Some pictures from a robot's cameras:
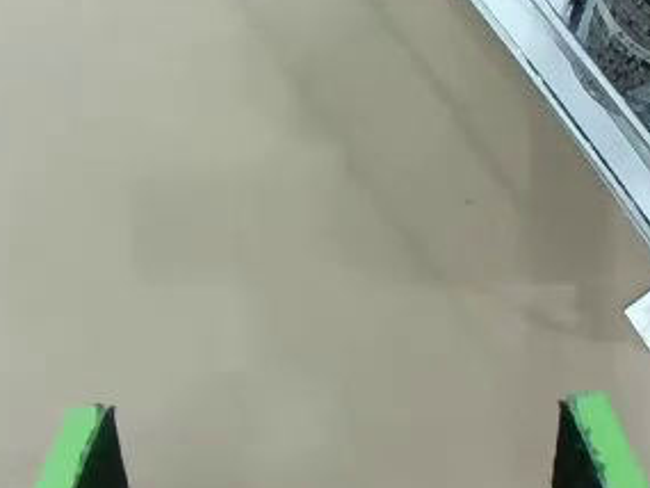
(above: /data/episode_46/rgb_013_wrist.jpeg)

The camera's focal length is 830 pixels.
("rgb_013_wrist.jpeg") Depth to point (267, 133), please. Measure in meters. ~0.271 metres
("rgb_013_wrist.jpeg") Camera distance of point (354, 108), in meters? ~0.268 metres
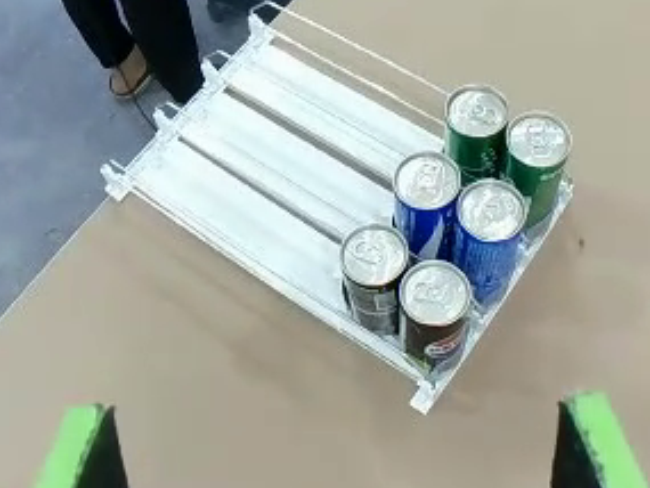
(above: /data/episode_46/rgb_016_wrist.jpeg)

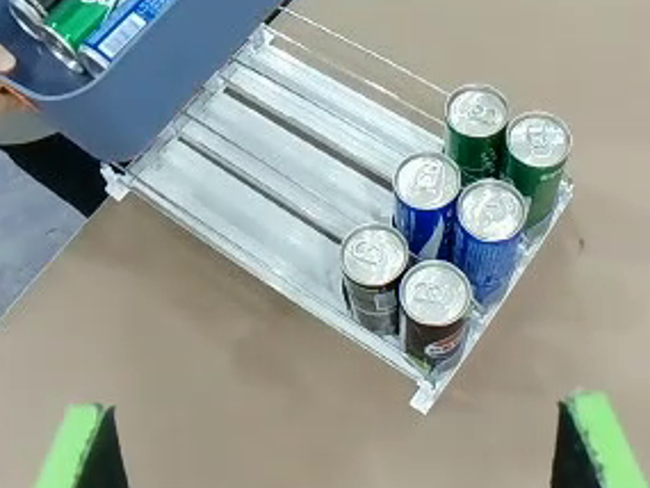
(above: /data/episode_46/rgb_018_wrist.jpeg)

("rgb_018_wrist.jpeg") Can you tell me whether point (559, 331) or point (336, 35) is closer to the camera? Point (559, 331)
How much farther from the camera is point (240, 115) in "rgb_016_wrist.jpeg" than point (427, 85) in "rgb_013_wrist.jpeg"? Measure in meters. 0.553 metres
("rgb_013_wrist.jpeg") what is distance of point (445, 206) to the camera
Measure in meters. ~0.262 metres
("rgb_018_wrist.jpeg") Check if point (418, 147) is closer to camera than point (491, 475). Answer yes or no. No
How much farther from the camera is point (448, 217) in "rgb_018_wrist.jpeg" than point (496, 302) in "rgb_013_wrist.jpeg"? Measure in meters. 0.364 metres
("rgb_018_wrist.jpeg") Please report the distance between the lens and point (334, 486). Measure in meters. ~0.658 metres
